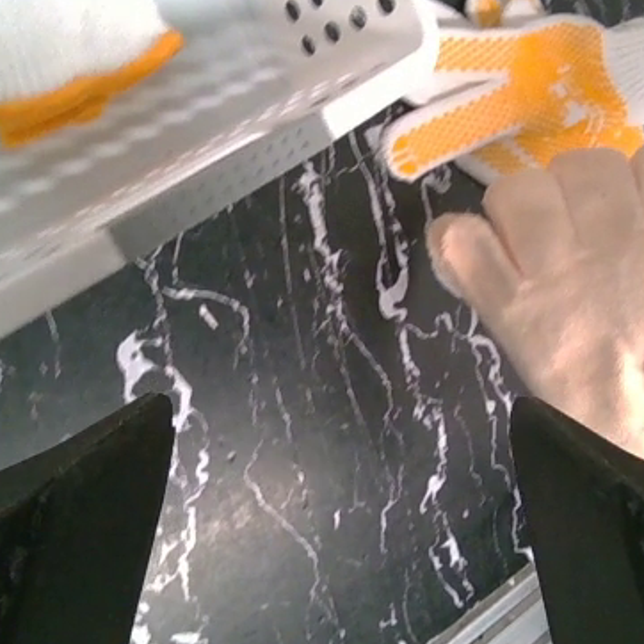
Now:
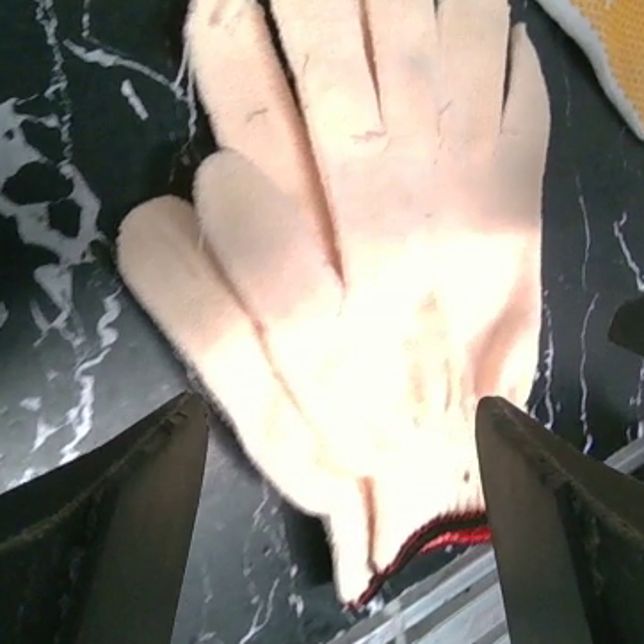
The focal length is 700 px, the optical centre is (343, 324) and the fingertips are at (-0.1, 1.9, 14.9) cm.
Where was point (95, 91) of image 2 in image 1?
[183, 316]
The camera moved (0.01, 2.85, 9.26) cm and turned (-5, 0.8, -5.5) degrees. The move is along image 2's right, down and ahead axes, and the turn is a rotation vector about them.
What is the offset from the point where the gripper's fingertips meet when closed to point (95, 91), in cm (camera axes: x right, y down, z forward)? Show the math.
Same point in image 1: (183, 316)
Lens distortion: small
Without the rotation = (183, 316) rotated by (5, -0.8, 5.5) degrees = (176, 239)
Shift in y = 239 − 91 = 148 px
Pixels from centre = 239 − 324 = -85 px
Depth = (focal length × move down − pixels from centre × move ahead) / shift = (700 × 2.85 − (-85) × 9.26) / 148 = (1995 − (-787.1)) / 148 = 2782.1 / 148 = 18.8 cm
Right of the camera = (x − centre x) × depth / focal length = (95 − 343) × 18.8 / 700 = -6.7 cm
Down from the camera = (y − centre y) × depth / focal length = (91 − 324) × 18.8 / 700 = -6.3 cm
From the fingertips = (right, down, depth) − fingertips = (-6.7, -6.3, 18.8) − (-0.1, 1.9, 14.9) = (-6.6, -8.2, 3.9) cm
Between the fingers? no
